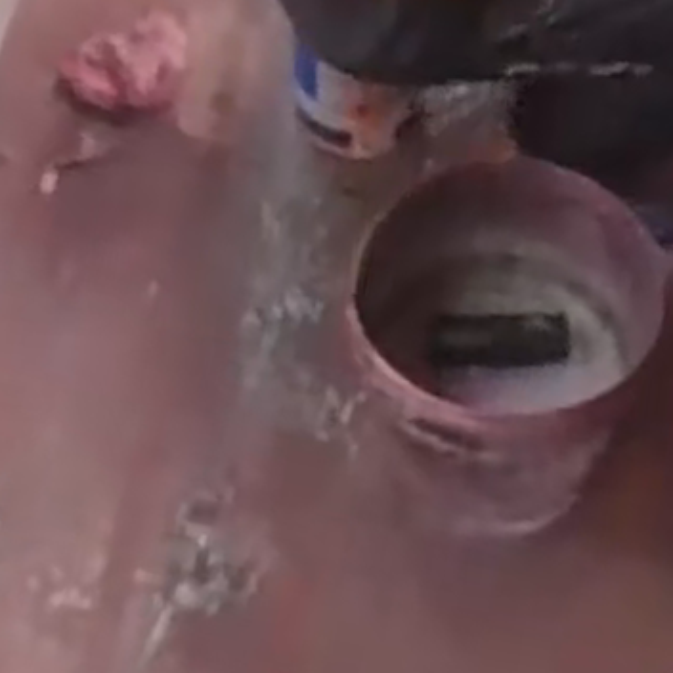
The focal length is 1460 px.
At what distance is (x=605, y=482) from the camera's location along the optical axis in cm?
154.9

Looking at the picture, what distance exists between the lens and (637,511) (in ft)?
5.03

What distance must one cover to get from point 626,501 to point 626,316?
0.22 m

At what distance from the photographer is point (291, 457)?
156.4cm

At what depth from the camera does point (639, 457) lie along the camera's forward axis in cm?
153.9

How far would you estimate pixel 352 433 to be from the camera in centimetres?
156.2

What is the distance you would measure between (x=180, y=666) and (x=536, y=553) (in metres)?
0.38

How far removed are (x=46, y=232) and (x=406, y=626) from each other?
611 mm

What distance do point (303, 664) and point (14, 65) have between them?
761 millimetres

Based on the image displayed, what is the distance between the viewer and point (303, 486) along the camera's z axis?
155.7 centimetres

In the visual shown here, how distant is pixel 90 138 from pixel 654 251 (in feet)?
2.38

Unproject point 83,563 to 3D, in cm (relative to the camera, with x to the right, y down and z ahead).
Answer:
(-26.0, 23.3, 151.4)

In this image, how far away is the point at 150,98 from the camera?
179.2cm

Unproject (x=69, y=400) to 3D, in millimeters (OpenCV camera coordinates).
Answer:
(-307, 74, 1698)

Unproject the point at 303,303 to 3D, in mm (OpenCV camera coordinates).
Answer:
(-36, -37, 1605)

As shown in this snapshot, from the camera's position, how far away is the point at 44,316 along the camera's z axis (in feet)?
5.51

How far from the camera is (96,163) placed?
70.47 inches

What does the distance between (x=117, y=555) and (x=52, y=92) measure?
578 millimetres
